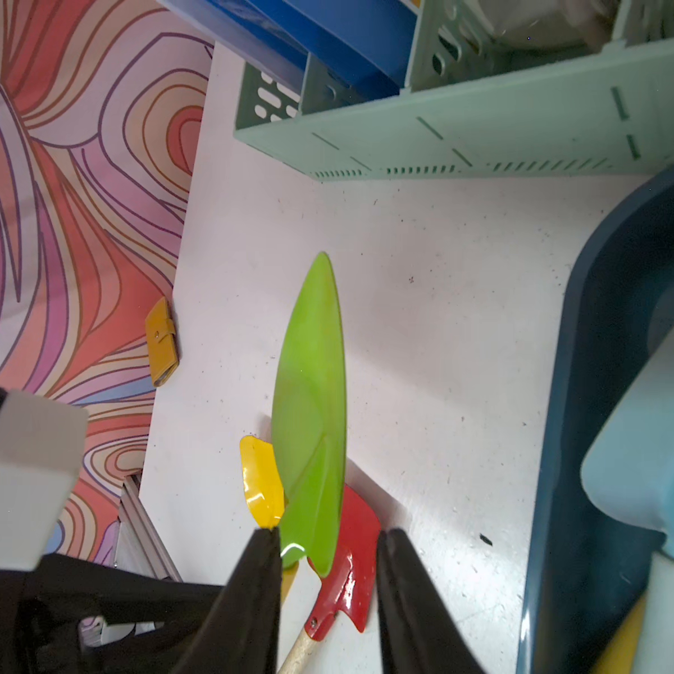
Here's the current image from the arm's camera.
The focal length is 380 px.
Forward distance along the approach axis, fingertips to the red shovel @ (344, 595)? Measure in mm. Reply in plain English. The axial distance from the jaws to the red shovel @ (344, 595) is 111 mm.
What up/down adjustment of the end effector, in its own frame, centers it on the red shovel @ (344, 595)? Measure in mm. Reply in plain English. The up/down offset of the red shovel @ (344, 595) from the tool axis, in the tool frame, is 203 mm down.
